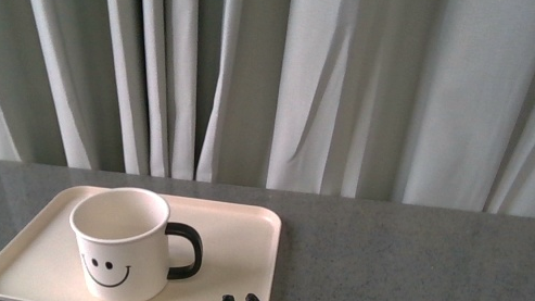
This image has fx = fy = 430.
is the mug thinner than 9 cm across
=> No
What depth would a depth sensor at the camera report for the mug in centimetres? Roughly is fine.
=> Around 47 cm
